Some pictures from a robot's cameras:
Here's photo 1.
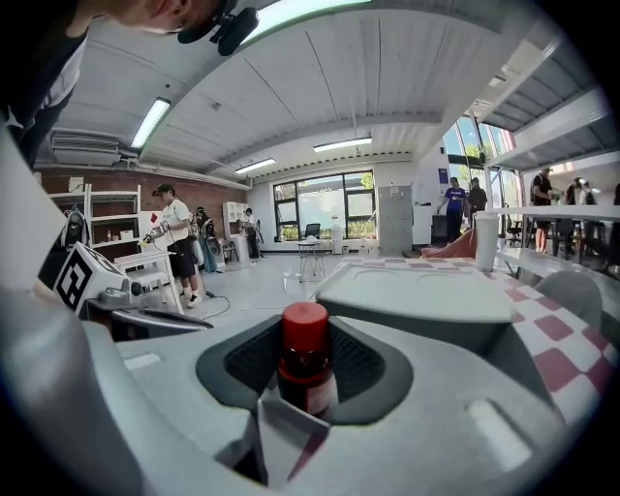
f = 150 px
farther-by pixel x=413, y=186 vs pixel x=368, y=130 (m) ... 0.88
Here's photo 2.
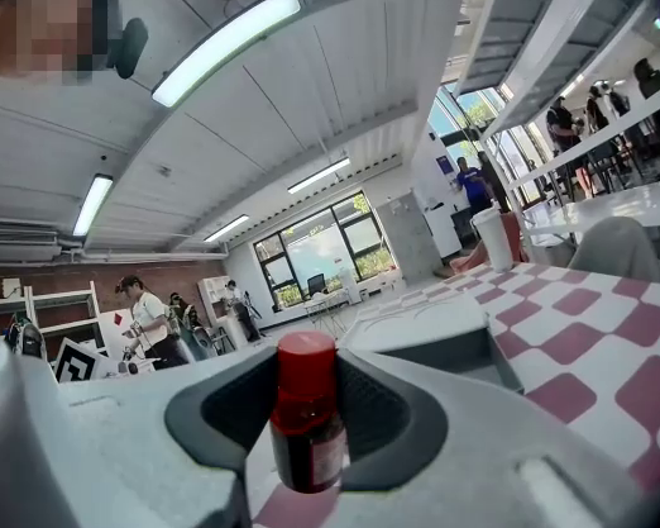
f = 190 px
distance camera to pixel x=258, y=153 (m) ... 2.40
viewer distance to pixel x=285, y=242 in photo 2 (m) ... 4.64
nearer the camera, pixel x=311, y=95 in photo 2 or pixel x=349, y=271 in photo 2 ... pixel x=311, y=95 in photo 2
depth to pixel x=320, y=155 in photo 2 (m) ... 2.78
